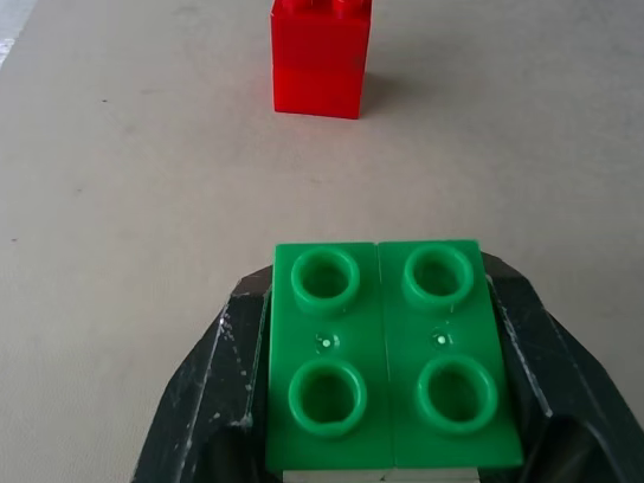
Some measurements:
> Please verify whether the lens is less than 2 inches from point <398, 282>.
No
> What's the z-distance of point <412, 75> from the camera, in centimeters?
Somewhere near 17.9 centimeters.
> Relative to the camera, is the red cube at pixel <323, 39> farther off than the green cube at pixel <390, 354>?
Yes
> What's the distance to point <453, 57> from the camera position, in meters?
Approximately 0.187 meters.
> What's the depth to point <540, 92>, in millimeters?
It's 176 millimeters away.
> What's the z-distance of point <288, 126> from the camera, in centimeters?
The depth is 16.1 centimeters.
